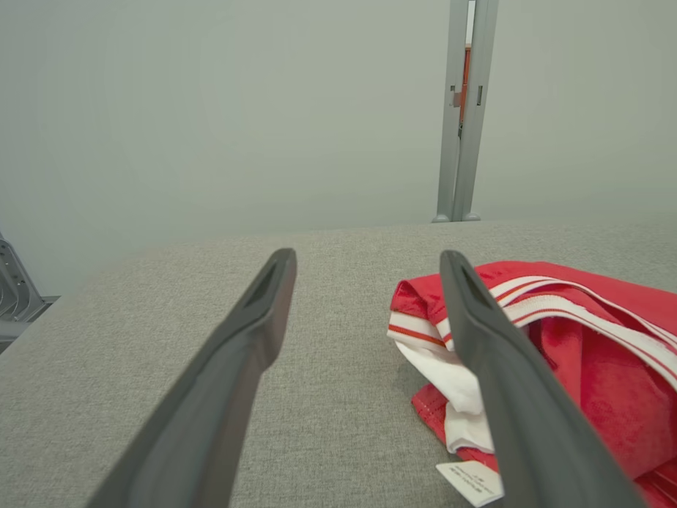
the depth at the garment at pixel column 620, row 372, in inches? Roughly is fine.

7

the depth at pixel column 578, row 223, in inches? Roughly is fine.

17

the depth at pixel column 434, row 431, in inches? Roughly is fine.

8

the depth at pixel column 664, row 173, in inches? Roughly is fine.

28

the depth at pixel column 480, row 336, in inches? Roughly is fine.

3

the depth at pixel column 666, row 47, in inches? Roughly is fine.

23

